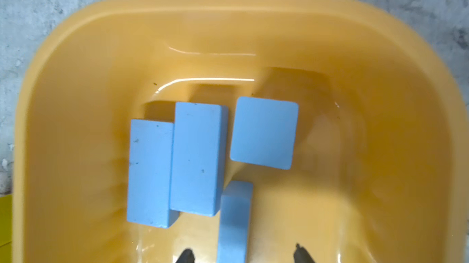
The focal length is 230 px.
In camera coordinates, the blue brick @ column 238, row 193 has a depth of 12 cm.
The depth of the blue cube @ column 265, row 118 is 11 cm.
The blue cube @ column 265, row 118 is approximately 3 cm in width.
